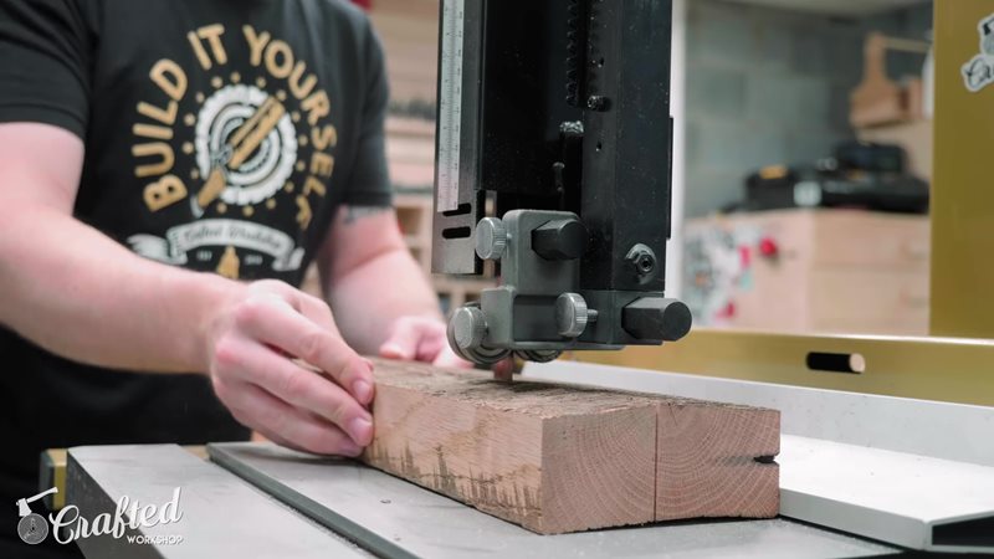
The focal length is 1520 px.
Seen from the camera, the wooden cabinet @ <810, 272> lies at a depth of 12.1 feet.
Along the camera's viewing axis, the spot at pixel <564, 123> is 4.3 feet out.
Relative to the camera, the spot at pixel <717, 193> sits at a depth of 14.6 feet.
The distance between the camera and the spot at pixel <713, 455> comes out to 3.9 feet.
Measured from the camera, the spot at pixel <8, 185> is 5.0 feet away.
